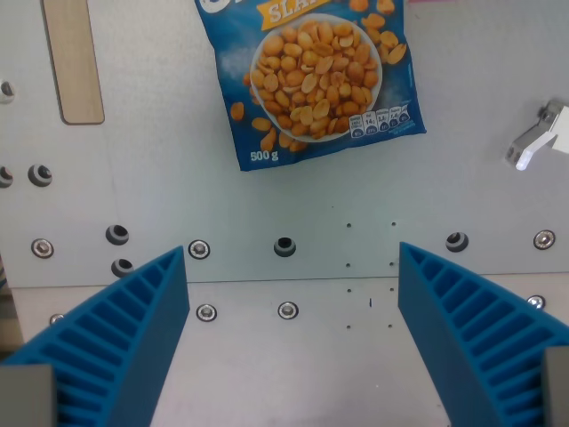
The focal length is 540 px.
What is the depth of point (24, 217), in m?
0.425
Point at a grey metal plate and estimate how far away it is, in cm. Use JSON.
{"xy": [178, 178], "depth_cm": 41.3}
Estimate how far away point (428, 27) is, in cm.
37.3
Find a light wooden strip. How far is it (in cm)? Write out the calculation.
Pixel: (73, 58)
Endpoints: (53, 64), (95, 58)
Size in pixels = sqrt((95 - 53)**2 + (64 - 58)**2) = 42 px
True size ~ 3.1 cm
Distance from the camera = focal length * true size / size in pixels = 540 * 3.1 / 42 = 39.9 cm
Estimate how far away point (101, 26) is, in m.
0.372
